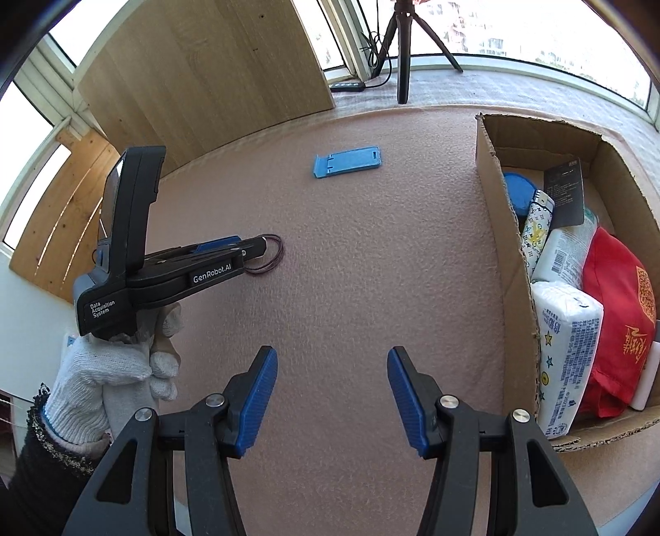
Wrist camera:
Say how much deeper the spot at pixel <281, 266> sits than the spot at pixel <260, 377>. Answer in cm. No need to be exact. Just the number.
15
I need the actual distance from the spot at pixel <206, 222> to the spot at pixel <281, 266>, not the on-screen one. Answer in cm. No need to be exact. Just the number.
17
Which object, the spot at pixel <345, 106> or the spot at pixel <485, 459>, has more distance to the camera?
spot at pixel <345, 106>
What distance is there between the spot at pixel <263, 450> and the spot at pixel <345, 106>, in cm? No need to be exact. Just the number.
47
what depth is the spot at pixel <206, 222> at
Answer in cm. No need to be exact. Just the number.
32
